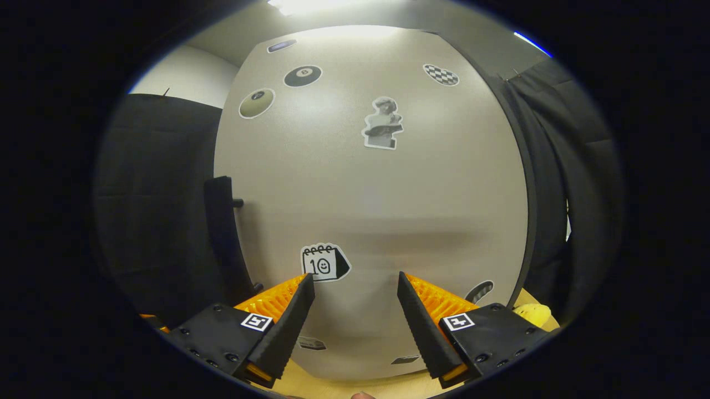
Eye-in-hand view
**Could you estimate how far the spot at pixel (375, 163) is from the camera in inches? Just the number.**
6.0

**What is the distance between the camera and the calendar sticker located at (323, 262) in inches? Just the number.**
5.8

**What depth does the camera see the cabinet door located at (377, 210) at in inches? Just the number.**
5.9

**From where this photo was taken, how far away is the spot at pixel (398, 142) in inches? Just the number.**
6.1

